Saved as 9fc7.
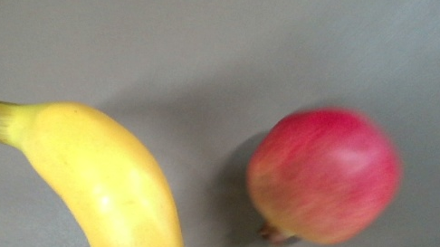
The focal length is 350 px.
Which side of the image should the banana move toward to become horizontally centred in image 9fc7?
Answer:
right
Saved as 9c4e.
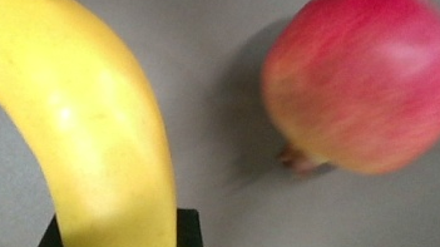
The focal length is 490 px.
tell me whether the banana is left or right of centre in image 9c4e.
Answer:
left
